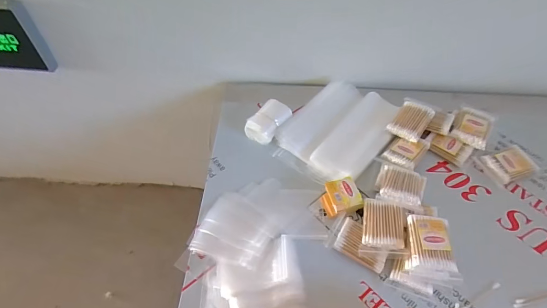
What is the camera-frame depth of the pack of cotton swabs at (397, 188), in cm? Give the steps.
Edge pixels: (376, 178), (424, 192)
Real span across the view ≈ 7.7 cm
Apparent span = √((424 − 376)² + (192 − 178)²) = 50 px
Focal length ≈ 350 px
Distance = focal length × real span / apparent span = 350 × 7.7 / 50 = 53.9 cm
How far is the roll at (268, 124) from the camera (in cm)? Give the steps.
Edge pixels: (281, 102), (251, 139)
Real span across the view ≈ 8.9 cm
Apparent span = √((281 − 251)² + (139 − 102)²) = 48 px
Distance = focal length × real span / apparent span = 350 × 8.9 / 48 = 64.9 cm
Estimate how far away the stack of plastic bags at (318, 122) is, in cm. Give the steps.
Edge pixels: (346, 82), (288, 151)
Real span across the view ≈ 16.5 cm
Apparent span = √((346 − 288)² + (151 − 82)²) = 90 px
Distance = focal length × real span / apparent span = 350 × 16.5 / 90 = 64.2 cm
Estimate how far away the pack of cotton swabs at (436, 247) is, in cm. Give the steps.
Edge pixels: (432, 216), (432, 279)
Real span across the view ≈ 8.6 cm
Apparent span = 279 − 216 = 63 px
Distance = focal length × real span / apparent span = 350 × 8.6 / 63 = 47.8 cm
